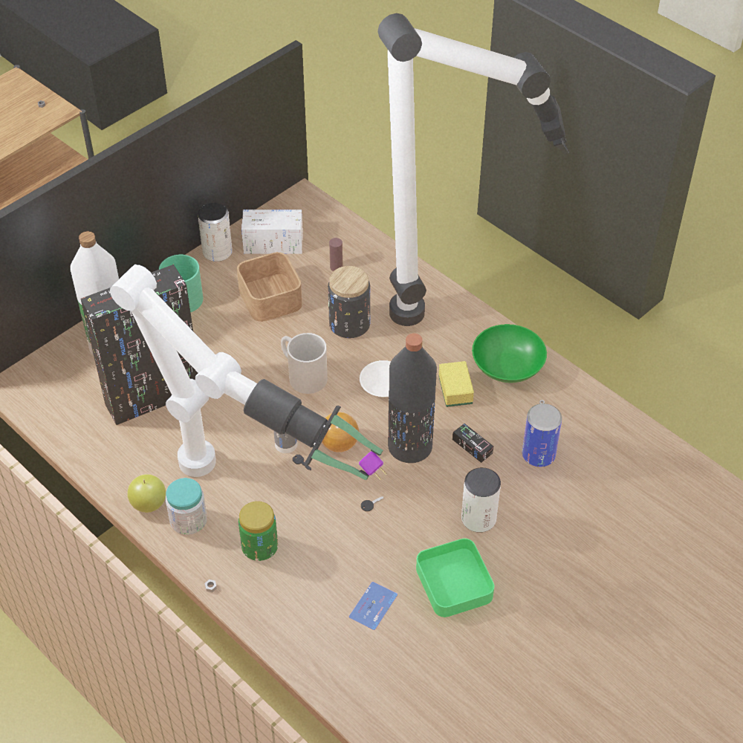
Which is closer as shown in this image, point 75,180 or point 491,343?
point 75,180

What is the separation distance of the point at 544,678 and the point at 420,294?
0.865 metres

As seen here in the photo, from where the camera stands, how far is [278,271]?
2.979 meters

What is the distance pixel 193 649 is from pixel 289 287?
99.3cm

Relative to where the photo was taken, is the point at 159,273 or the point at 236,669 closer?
the point at 159,273

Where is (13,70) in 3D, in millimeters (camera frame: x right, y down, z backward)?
(-879, -738, -3342)

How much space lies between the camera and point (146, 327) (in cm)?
237.1

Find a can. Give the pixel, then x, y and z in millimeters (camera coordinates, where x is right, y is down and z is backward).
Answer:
(215, 232), at (-338, -301, -2941)

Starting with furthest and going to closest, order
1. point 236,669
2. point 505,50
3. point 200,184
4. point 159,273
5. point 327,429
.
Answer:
1. point 505,50
2. point 236,669
3. point 200,184
4. point 159,273
5. point 327,429

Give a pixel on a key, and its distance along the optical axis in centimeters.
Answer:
(369, 504), 258.2 centimeters

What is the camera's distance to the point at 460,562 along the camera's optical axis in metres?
2.498

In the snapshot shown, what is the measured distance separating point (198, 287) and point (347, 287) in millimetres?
338

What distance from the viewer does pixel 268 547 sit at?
2.476 metres

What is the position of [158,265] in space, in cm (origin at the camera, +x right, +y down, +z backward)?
(-46.6, -23.2, -298.2)

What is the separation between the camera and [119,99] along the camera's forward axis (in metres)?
4.412

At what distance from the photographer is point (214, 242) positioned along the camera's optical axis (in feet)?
9.725

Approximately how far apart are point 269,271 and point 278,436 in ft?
1.591

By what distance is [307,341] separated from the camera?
2.757 meters

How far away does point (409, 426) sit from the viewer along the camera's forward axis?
256.3 centimetres
